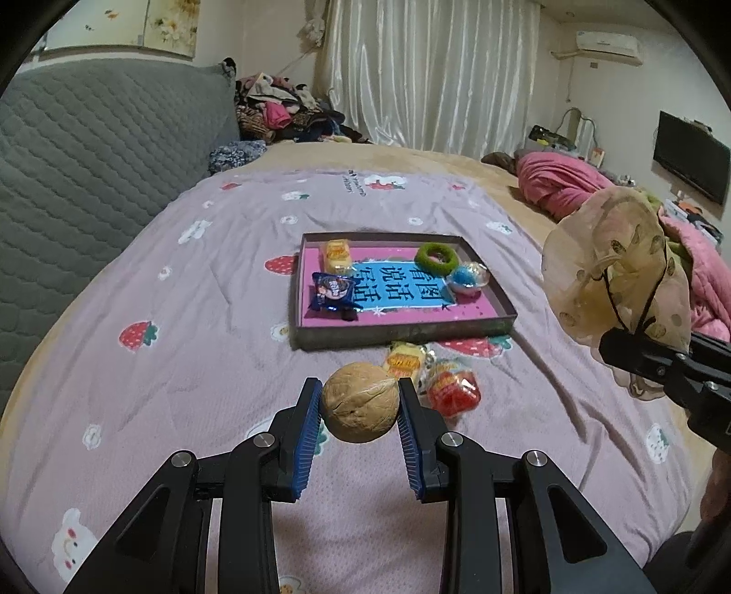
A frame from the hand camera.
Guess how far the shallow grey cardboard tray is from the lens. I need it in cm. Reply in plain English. Around 33.9 cm.
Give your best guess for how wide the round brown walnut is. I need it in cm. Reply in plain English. It's about 2.9 cm across.
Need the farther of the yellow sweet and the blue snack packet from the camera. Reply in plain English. The yellow sweet, I'd say.
